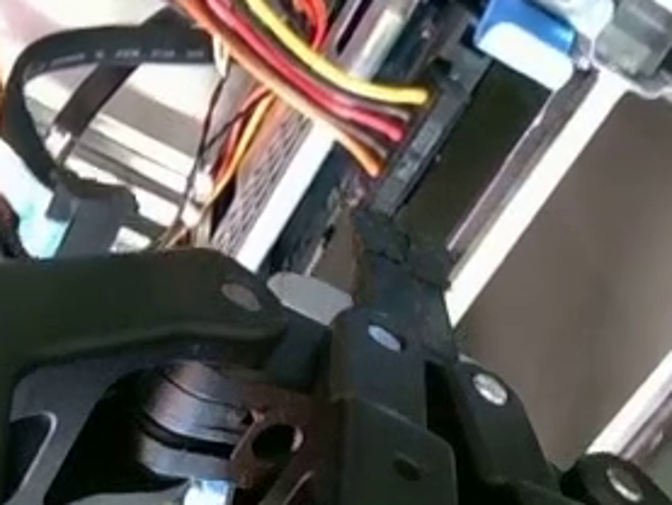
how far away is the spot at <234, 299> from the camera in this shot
Close to 11.6 cm.
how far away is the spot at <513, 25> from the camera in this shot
Close to 16.0 cm.
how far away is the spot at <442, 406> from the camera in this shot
Close to 12.2 cm.
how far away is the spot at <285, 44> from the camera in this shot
Close to 17.1 cm.
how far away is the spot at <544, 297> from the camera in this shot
Close to 28.8 cm.
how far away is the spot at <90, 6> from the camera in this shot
Close to 31.2 cm.
